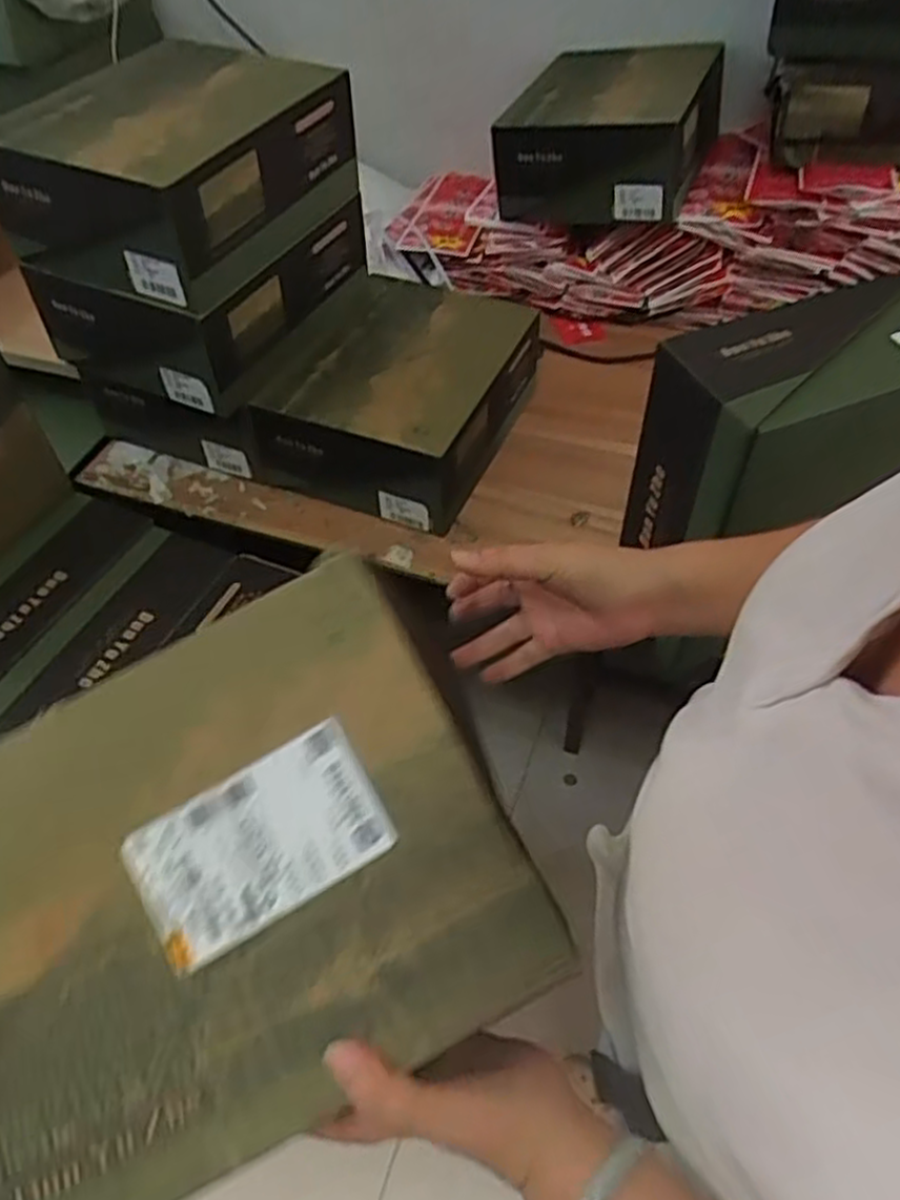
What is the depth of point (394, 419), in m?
0.975
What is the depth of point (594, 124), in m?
1.128
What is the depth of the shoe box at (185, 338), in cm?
98.4
